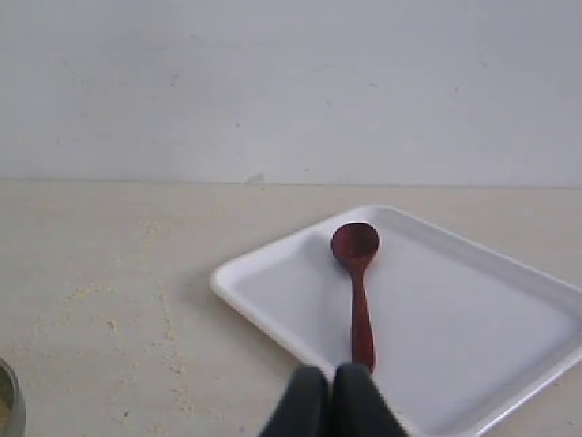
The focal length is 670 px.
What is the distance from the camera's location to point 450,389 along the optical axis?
0.411 metres

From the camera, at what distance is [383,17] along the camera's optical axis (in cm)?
61.3

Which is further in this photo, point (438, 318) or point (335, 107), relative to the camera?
point (335, 107)

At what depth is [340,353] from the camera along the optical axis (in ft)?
1.484

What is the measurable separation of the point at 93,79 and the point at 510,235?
44.5 centimetres

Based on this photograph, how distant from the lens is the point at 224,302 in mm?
526

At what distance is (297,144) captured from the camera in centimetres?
69.5

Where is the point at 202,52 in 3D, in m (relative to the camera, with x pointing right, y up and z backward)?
(-0.086, 0.162, -0.670)

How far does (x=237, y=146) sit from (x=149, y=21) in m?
0.147

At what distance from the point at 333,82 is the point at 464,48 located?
12.7 cm

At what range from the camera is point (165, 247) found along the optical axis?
0.616 meters

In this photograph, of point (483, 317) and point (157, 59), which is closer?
point (483, 317)

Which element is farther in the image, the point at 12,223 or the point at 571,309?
the point at 12,223

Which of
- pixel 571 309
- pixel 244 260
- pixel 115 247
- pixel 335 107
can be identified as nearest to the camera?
pixel 571 309

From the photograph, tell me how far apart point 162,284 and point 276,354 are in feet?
0.462

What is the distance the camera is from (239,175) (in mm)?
729

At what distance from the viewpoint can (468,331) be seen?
1.514 ft

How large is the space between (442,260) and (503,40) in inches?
8.28

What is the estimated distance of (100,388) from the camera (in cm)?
44.9

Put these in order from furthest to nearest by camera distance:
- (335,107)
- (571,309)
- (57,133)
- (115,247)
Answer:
(57,133)
(335,107)
(115,247)
(571,309)

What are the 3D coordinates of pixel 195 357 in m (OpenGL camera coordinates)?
(-0.066, -0.096, -0.467)

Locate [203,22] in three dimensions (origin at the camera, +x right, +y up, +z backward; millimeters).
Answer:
(-83, 186, -655)

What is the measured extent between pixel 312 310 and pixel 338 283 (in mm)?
42
